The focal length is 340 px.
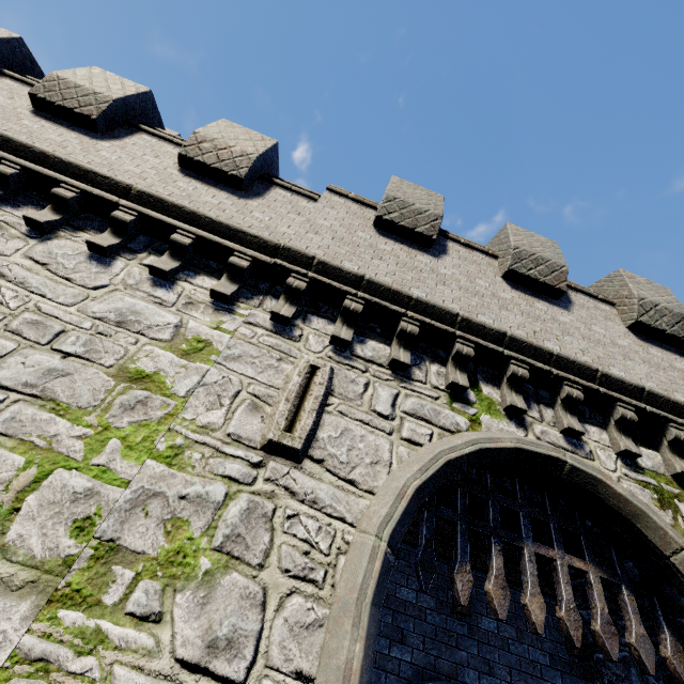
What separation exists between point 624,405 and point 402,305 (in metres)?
4.17

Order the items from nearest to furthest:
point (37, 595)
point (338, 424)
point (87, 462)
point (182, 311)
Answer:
1. point (37, 595)
2. point (87, 462)
3. point (338, 424)
4. point (182, 311)

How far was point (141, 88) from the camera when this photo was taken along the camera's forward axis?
7.45 meters

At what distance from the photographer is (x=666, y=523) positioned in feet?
15.3

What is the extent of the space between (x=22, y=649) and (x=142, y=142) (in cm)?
792

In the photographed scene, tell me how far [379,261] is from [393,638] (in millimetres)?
6212

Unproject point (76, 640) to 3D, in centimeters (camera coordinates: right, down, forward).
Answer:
(-205, 231, 264)

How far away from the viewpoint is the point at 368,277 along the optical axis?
19.4ft

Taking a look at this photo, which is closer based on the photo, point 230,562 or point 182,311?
point 230,562

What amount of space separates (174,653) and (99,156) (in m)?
7.47

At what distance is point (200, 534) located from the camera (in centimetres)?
330

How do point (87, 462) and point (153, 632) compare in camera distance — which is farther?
point (87, 462)

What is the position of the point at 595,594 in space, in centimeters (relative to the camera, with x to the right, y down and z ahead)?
(342, 341, 461)

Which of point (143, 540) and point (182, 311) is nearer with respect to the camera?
point (143, 540)

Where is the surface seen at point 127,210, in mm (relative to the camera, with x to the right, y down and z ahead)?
(-3520, -2168, 5617)

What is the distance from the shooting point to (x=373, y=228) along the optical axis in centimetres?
727

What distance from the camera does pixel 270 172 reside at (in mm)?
7926

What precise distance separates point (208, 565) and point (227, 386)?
6.48 feet

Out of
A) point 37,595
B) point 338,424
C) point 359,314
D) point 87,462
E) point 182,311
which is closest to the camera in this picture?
point 37,595

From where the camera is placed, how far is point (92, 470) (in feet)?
11.3

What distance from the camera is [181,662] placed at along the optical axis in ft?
8.93

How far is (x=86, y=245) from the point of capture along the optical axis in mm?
5387

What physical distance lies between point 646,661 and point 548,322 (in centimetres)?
503
